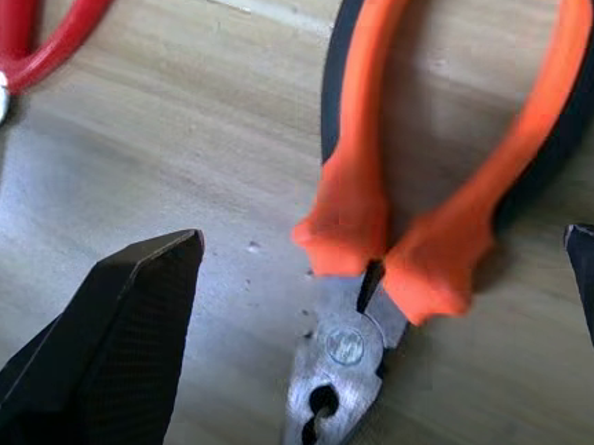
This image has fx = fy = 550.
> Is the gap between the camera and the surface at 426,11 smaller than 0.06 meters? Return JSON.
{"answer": false}
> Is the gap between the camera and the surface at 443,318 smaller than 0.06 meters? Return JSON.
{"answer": false}
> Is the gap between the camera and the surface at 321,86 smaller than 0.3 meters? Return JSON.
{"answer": true}
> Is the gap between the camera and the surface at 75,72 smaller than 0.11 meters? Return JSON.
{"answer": false}
